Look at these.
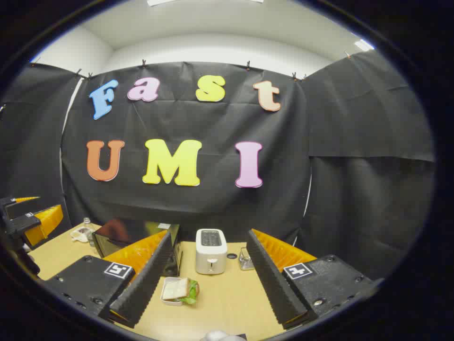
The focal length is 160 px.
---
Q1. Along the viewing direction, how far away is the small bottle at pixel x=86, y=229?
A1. Approximately 375 mm.

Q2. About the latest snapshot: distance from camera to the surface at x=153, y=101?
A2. Estimated at 817 mm.

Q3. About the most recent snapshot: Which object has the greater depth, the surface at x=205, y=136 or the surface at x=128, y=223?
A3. The surface at x=205, y=136.

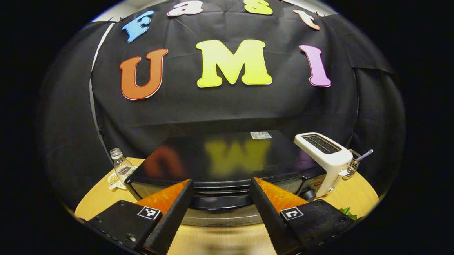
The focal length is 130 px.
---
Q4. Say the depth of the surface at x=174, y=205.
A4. Around 79 mm.

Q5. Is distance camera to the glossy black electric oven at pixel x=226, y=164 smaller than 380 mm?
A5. yes

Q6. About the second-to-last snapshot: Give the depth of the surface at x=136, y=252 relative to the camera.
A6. Looks like 84 mm.

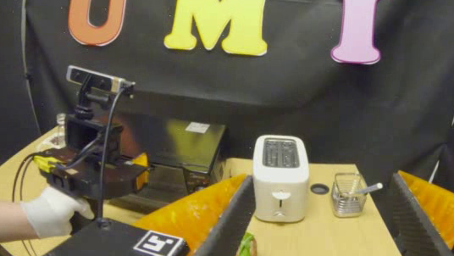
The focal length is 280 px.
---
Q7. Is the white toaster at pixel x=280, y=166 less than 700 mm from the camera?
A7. yes

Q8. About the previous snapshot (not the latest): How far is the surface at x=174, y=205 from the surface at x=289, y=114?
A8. approx 573 mm

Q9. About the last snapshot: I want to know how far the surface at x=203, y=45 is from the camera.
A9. Depth: 823 mm.

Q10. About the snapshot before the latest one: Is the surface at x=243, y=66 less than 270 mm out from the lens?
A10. no

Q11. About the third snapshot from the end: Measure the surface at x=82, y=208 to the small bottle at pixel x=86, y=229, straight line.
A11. Estimated: 501 mm.

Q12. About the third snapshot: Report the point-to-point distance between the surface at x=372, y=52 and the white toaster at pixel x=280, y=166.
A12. About 502 mm, straight-line.

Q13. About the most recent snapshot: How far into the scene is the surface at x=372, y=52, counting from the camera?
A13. Roughly 708 mm from the viewpoint.

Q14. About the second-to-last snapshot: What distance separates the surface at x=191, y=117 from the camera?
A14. About 518 mm.

